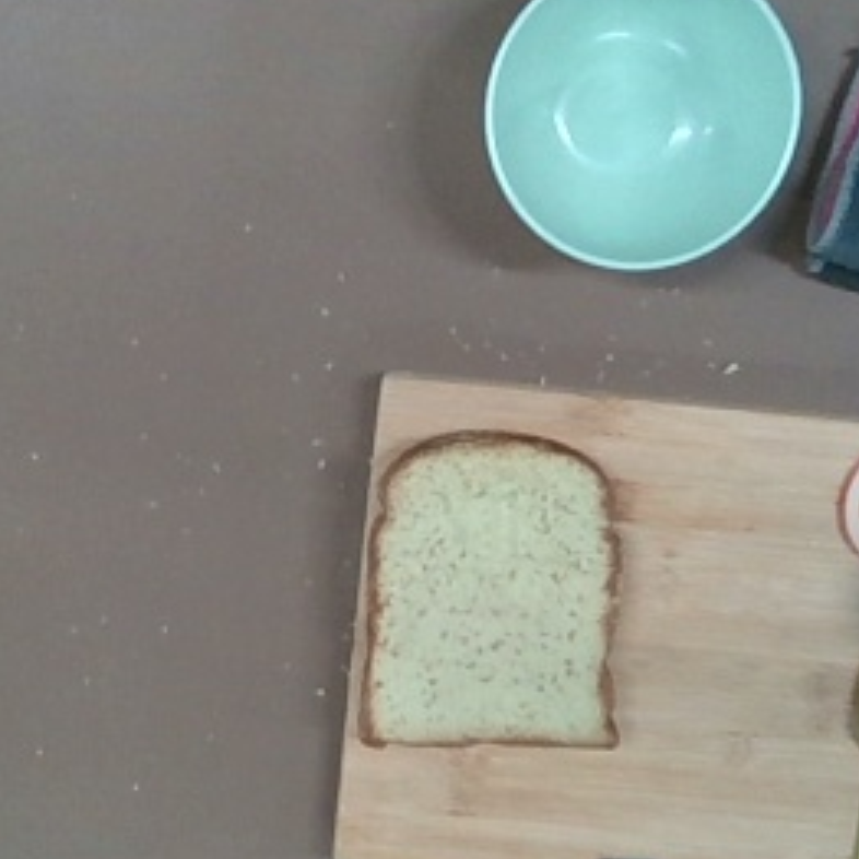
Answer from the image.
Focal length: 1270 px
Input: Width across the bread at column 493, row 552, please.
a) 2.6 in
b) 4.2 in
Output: b) 4.2 in
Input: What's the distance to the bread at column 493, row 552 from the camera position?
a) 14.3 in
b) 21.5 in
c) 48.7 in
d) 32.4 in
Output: b) 21.5 in
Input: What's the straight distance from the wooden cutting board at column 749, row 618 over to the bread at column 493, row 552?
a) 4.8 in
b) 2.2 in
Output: a) 4.8 in
